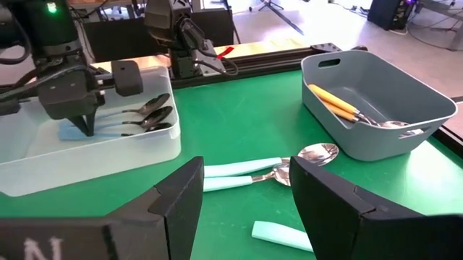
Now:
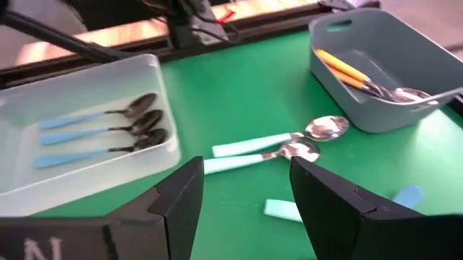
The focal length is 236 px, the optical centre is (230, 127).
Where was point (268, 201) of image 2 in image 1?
[256, 222]
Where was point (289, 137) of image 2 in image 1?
[280, 161]
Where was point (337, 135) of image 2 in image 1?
[328, 161]
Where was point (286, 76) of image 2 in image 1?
[280, 107]
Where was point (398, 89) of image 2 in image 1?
[387, 122]
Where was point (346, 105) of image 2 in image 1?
[336, 133]
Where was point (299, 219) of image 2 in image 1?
[288, 242]
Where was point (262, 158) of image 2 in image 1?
[252, 180]
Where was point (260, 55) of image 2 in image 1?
[256, 88]
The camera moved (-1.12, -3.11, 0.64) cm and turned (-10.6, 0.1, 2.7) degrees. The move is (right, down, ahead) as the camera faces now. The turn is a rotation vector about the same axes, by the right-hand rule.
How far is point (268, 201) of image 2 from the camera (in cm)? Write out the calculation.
Same point in image 1: (256, 222)
Lens distortion: small
With the camera's turn undone = (256, 222) rotated by (10.6, -0.1, -2.7) degrees = (257, 173)
Shift in y = 173 - 201 = -28 px
Pixels from centre = 173 - 127 = 46 px
Depth = (focal length * move down - pixels from centre * move ahead) / shift = (236 * (-3.11) - 46 * 0.64) / (-28) = (-733.96 - 29.44) / (-28) = -763.4 / (-28) = 27.3 cm
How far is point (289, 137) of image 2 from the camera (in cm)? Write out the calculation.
Same point in image 1: (280, 161)
Lens distortion: small
With the camera's turn undone = (280, 161) rotated by (10.6, -0.1, -2.7) degrees = (280, 115)
Shift in y = 115 - 137 = -22 px
Pixels from centre = 115 - 127 = -12 px
Depth = (focal length * move down - pixels from centre * move ahead) / shift = (236 * (-3.11) - (-12) * 0.64) / (-22) = (-733.96 - (-7.68)) / (-22) = -726.28 / (-22) = 33.0 cm
